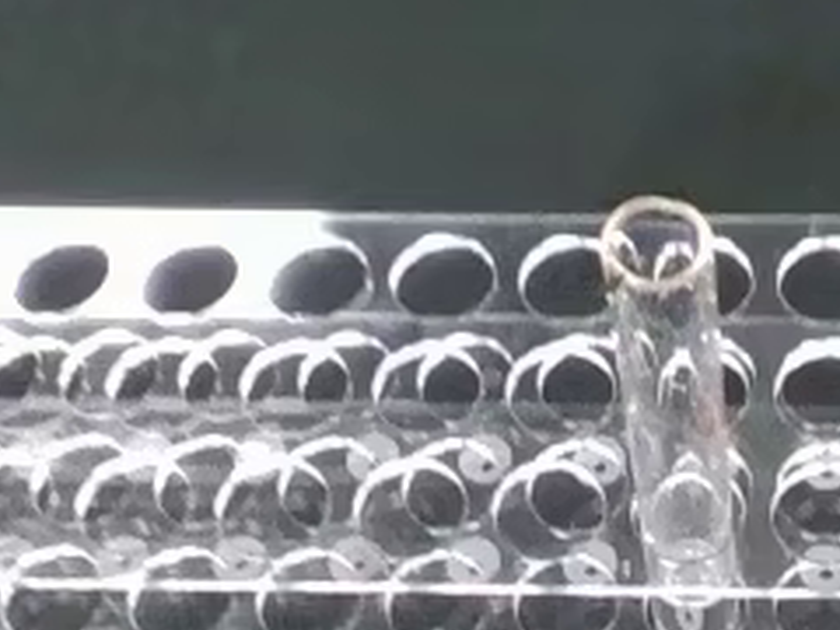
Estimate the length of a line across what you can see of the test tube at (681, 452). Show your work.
True span: about 1.6 cm
Opposite edges: (632, 457), (733, 448)
Span in the image = sqrt((733 - 632)^2 + (457 - 448)^2) = 101 px
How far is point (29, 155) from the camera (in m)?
0.51
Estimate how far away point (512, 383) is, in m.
0.42
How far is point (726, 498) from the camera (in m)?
0.35
